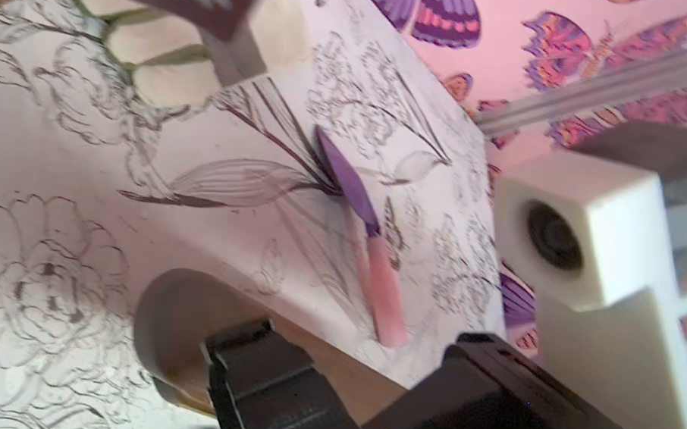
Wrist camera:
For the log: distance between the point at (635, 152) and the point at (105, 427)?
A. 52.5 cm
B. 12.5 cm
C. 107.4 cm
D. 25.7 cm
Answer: D. 25.7 cm
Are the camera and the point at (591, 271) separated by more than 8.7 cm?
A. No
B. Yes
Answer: B. Yes
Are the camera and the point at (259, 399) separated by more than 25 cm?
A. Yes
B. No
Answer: B. No
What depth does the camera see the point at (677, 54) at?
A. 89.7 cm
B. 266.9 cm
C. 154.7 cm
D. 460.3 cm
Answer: A. 89.7 cm
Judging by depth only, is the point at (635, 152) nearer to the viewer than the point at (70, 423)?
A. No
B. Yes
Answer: B. Yes
